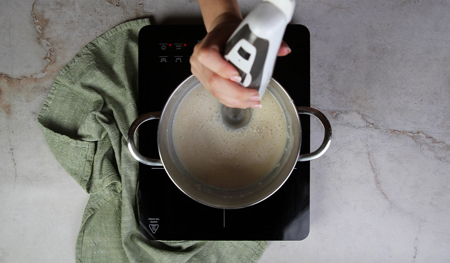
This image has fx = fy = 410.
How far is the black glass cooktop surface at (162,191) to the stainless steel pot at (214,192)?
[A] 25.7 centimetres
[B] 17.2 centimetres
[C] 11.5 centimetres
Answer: C
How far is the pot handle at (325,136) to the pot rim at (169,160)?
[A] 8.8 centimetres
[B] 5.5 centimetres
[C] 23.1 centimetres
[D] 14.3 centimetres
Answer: C
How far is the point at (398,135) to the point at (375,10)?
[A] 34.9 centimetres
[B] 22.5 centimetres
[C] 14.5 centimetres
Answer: B
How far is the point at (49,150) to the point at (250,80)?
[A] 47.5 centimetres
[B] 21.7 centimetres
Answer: A
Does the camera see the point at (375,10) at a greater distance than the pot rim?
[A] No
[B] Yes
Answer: B
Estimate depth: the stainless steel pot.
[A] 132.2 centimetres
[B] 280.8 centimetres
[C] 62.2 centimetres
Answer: C
